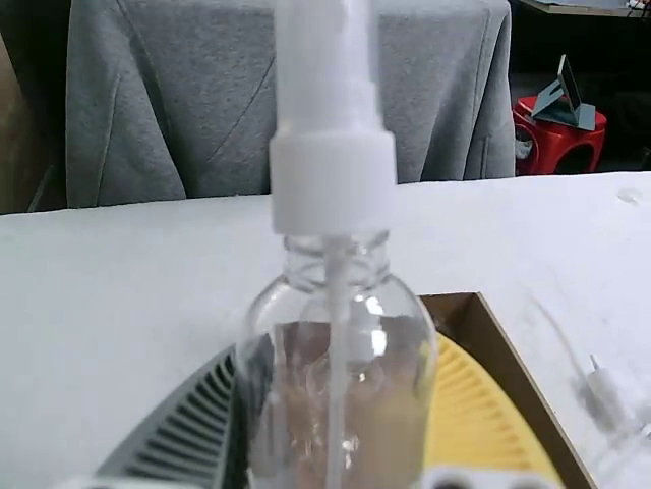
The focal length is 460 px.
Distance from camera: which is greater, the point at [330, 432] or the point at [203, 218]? The point at [203, 218]
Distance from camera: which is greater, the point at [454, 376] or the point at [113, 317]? The point at [113, 317]
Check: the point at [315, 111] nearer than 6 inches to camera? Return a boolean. True
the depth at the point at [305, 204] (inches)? 3.1 inches
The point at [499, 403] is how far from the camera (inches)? 3.3 inches
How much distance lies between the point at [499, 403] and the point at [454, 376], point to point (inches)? 0.4 inches
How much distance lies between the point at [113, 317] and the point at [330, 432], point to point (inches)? 12.9 inches
